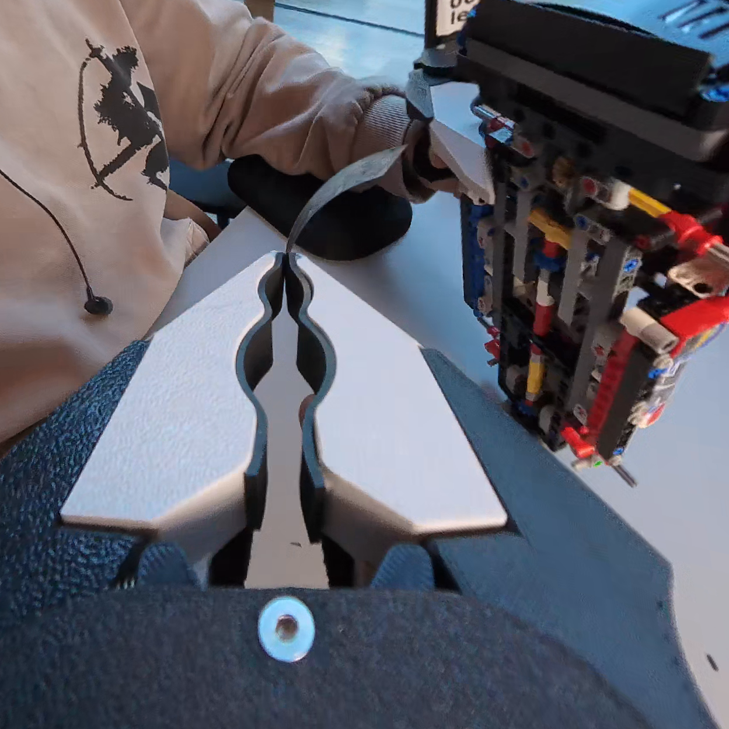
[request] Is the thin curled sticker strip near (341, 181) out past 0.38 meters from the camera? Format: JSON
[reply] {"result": false}
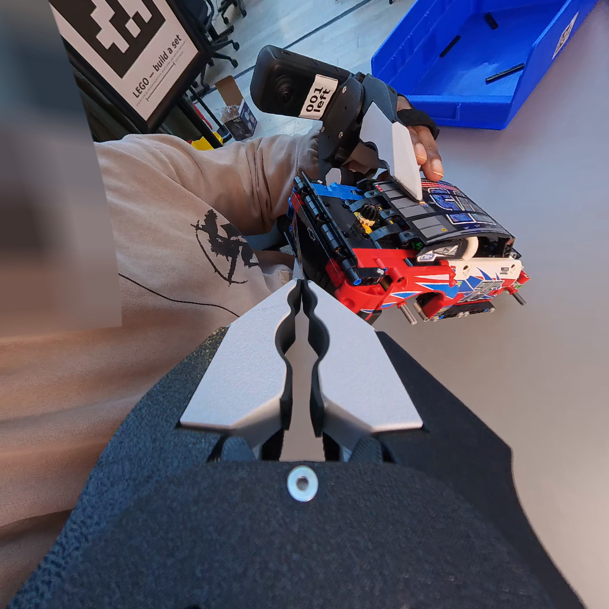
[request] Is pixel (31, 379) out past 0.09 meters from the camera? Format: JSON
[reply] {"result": true}
